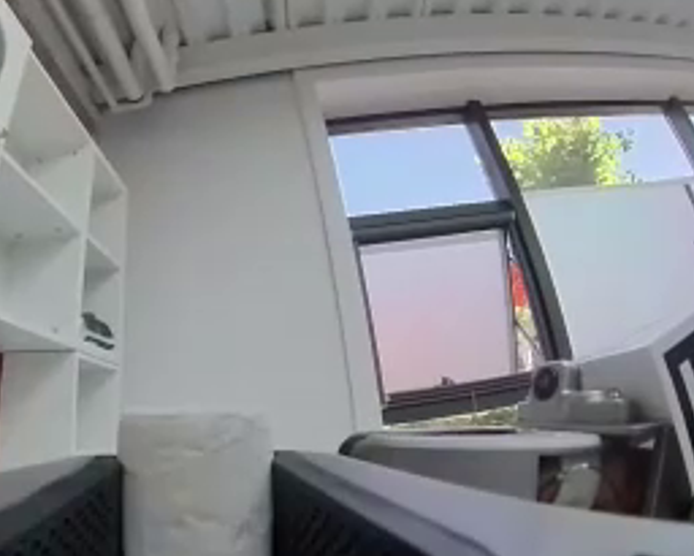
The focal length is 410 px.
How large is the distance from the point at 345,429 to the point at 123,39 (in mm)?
2068

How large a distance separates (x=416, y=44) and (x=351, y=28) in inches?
14.23

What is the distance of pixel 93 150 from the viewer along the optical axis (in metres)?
1.061

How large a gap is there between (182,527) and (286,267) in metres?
1.579

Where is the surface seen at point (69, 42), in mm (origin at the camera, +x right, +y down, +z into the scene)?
(-1137, -1052, 1316)

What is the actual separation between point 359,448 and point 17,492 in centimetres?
13.6

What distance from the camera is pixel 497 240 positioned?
2.244 m

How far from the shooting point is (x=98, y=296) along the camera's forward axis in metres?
1.165

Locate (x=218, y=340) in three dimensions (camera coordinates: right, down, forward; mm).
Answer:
(-479, 246, 1506)

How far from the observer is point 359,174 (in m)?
2.230

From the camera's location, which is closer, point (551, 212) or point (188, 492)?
point (188, 492)

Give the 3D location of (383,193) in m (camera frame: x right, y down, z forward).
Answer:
(0.201, -0.438, 2.206)

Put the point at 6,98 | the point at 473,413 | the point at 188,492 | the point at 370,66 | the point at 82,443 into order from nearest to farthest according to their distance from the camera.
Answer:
the point at 188,492 → the point at 6,98 → the point at 82,443 → the point at 473,413 → the point at 370,66

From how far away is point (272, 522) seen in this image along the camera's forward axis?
0.104 m

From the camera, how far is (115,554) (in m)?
0.087

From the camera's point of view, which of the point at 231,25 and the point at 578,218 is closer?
the point at 231,25

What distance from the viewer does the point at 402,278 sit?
2115 millimetres

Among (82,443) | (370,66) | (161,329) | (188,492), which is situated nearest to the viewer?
(188,492)

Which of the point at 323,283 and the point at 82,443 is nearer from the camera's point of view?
the point at 82,443

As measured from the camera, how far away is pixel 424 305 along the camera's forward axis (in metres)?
2.085

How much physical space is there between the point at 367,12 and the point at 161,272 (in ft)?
5.893

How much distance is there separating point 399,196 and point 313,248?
728 mm

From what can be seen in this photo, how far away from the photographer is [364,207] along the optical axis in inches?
85.05
